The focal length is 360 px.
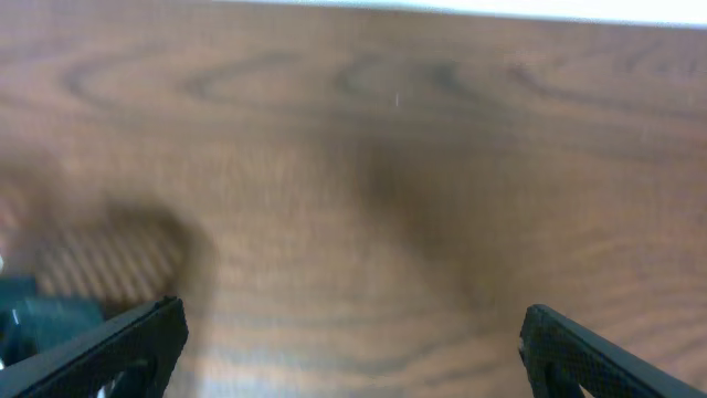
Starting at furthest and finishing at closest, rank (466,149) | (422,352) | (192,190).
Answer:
1. (466,149)
2. (192,190)
3. (422,352)

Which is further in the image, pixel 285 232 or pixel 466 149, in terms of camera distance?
pixel 466 149

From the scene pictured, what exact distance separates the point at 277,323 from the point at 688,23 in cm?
48.5

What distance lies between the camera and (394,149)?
12.10 inches

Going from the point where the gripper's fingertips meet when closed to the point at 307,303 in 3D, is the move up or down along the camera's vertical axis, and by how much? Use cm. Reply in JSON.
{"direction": "down", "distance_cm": 4.5}

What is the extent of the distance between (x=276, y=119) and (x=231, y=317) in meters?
0.16

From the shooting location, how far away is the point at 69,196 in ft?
0.93

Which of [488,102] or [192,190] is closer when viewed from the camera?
[192,190]

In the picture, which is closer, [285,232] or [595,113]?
[285,232]

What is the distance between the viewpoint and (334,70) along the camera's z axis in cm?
32.5

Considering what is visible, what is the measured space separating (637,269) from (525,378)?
0.13 meters

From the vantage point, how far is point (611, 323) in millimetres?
277

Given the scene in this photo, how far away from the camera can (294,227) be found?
0.28 metres

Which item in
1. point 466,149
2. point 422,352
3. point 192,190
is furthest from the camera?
point 466,149

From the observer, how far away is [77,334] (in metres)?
0.25

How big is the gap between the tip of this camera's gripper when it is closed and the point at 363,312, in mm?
183

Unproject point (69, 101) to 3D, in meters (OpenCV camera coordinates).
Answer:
(-0.241, -0.083, 0.305)

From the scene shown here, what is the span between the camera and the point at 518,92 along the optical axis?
1.080 feet

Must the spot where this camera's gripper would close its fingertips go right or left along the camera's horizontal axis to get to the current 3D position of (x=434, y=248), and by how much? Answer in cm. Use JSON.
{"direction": "right", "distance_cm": 6.7}

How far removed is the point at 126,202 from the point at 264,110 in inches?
5.28

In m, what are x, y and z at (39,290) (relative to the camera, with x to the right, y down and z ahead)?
(-0.229, 0.068, 0.262)

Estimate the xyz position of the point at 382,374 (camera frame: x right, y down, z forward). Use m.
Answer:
(0.024, 0.128, 0.259)

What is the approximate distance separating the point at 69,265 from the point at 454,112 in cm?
33.6

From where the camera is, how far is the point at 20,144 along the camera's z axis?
11.50 inches

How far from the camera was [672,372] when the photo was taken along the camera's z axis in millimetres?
269

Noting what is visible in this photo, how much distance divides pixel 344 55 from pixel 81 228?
261mm

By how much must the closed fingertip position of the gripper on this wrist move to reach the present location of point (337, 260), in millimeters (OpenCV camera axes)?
(-10, 14, 185)
